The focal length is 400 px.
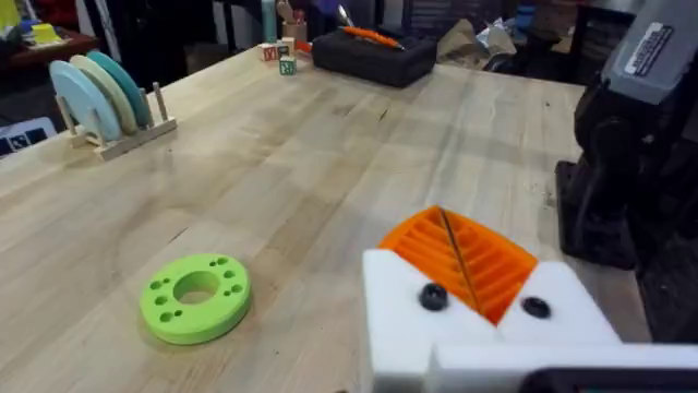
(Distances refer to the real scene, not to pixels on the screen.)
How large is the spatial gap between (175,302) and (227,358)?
6.4 centimetres

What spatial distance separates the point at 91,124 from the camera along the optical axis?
0.539 metres

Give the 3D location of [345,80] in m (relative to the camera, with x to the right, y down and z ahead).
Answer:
(-0.002, -0.252, 0.834)

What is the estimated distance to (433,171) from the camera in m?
0.544

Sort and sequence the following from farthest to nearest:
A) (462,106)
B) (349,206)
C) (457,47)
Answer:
(457,47) → (462,106) → (349,206)

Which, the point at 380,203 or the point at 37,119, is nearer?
the point at 380,203

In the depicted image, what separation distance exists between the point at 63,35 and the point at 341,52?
1.213 meters

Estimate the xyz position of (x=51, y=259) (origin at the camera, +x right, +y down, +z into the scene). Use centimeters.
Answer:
(-28.8, 5.7, 38.9)

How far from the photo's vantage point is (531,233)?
0.447m

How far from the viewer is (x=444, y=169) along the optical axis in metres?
0.551

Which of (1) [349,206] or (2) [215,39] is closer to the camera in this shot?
(1) [349,206]

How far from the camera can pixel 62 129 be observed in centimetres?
148.0

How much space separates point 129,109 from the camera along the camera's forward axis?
1.760 ft

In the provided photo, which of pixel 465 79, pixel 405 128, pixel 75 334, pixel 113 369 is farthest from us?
pixel 465 79

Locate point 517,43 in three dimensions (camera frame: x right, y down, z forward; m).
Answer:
(0.757, -0.694, 1.754)

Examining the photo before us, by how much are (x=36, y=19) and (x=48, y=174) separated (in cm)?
133.8

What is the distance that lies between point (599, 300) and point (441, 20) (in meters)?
1.797

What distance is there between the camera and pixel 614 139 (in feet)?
1.264

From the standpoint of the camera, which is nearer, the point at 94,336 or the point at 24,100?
the point at 94,336

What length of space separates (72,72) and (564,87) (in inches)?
34.68

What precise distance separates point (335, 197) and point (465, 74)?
22.08 inches

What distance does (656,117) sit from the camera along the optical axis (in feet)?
1.210

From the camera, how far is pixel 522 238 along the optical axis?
0.437 m
